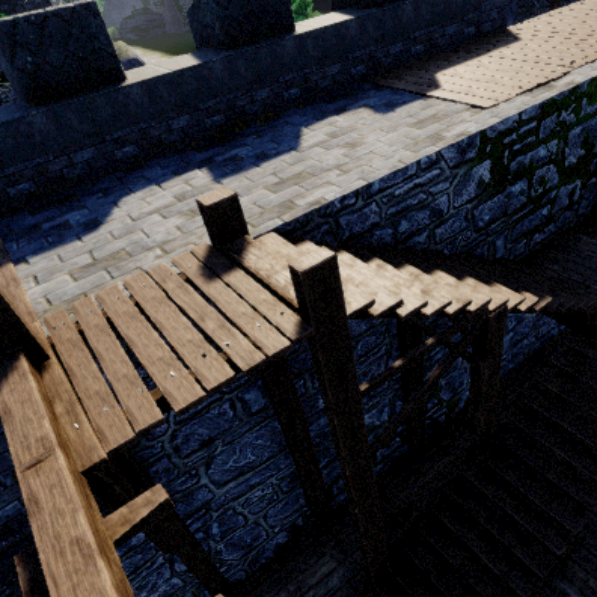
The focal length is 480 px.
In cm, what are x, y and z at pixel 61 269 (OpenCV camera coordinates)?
(-260, -29, 578)

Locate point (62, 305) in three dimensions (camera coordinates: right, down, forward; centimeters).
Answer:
(-233, 10, 518)

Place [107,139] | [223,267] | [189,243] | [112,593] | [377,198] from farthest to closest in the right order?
[107,139] > [377,198] > [189,243] > [223,267] > [112,593]

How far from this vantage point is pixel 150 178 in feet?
24.6

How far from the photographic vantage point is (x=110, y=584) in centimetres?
227

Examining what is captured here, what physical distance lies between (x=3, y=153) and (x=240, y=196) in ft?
10.6

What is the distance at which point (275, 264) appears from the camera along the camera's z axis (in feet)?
15.2

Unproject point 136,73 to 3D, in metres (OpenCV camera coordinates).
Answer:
(-2.39, -3.37, 8.08)

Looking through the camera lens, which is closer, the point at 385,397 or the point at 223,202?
the point at 223,202

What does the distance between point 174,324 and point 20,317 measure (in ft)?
3.64

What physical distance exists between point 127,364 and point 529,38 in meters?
10.4

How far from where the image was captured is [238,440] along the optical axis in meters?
6.72

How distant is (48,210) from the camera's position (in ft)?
23.5

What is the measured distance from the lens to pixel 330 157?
6.96 metres

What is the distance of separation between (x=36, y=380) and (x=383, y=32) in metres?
8.64

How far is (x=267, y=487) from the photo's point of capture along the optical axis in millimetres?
7532

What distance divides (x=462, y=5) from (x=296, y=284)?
9.17 m

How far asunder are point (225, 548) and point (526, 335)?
7666mm

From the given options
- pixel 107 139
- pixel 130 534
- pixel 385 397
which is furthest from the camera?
pixel 385 397

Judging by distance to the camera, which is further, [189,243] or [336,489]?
[336,489]

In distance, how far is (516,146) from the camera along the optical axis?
7.34 metres

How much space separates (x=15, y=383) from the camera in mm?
3615

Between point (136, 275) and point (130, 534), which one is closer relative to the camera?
point (130, 534)
